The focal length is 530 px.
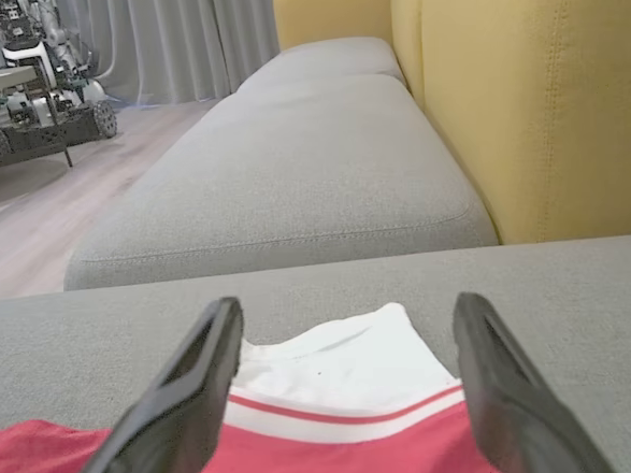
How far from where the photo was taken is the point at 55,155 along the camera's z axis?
2838mm

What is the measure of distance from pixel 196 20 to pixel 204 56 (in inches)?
8.97

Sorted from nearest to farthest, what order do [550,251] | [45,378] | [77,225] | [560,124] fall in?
1. [45,378]
2. [550,251]
3. [560,124]
4. [77,225]

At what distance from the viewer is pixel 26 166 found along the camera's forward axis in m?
2.73

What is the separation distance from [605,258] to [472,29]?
0.48 metres

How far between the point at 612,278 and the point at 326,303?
0.21 metres

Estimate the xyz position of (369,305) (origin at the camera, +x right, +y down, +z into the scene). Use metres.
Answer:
(0.039, 0.051, 0.385)

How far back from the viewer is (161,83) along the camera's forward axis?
12.717 ft

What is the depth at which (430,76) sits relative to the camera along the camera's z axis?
4.176ft

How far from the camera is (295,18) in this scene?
9.255 feet

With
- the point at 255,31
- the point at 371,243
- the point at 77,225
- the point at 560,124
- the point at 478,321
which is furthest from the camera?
the point at 255,31

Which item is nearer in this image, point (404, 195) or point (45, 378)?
point (45, 378)

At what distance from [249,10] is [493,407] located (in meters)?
3.88

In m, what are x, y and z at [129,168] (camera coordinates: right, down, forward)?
(-0.814, -0.296, 2.387)

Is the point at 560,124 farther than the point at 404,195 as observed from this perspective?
No

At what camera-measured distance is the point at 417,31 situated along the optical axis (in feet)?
5.20

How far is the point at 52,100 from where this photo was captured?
9.353 ft

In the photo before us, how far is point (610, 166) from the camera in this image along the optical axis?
532 mm

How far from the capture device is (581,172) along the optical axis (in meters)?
0.54

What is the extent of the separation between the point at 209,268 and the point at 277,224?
99 millimetres

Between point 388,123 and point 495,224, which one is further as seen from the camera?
point 388,123

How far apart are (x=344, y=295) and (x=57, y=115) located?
2874 mm

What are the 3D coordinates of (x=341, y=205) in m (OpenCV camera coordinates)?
(0.032, -0.038, 0.669)
